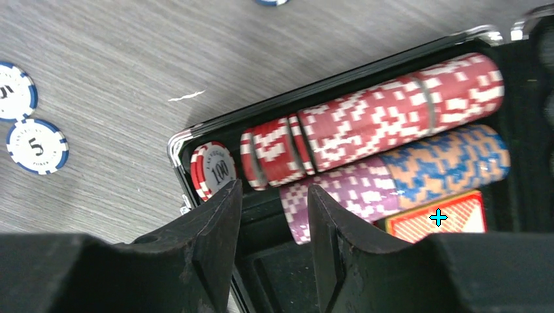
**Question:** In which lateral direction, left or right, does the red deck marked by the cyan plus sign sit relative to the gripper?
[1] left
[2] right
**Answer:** [2]

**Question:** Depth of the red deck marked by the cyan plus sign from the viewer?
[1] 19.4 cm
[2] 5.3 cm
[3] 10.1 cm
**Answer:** [1]

